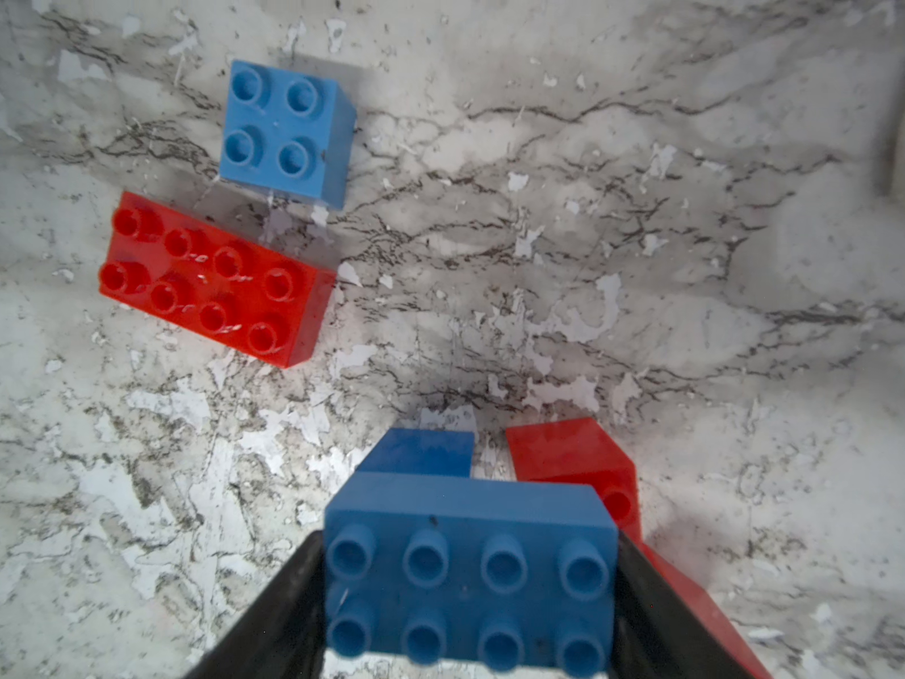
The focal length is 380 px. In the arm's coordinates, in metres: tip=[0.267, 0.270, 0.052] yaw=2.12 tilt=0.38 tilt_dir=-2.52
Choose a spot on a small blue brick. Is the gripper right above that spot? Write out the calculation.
Small blue brick: at (288, 138)
Where the gripper would land: (458, 556)
Offset right in the picture ≈ -0.052 m
Offset up in the picture ≈ 0.105 m
Picture right, in the arm's axes = (cos(yaw), sin(yaw)) = (cos(2.12), sin(2.12)) = (-0.522, 0.853)
Picture up, in the arm's axes = (-sin(yaw), cos(yaw)) = (-0.853, -0.522)
Move = offset right × picture right + offset up × picture up = -0.052 × (-0.522, 0.853) + 0.105 × (-0.853, -0.522) = (-0.062, -0.099) m
New position = tip + move = (0.267, 0.270) + (-0.062, -0.099) = (0.205, 0.171) m
Distance to move = √((-0.062)² + (-0.099)²) = 0.117 m
Lined up (within 0.02 m)? 0.117 ≥ 0.02, so no
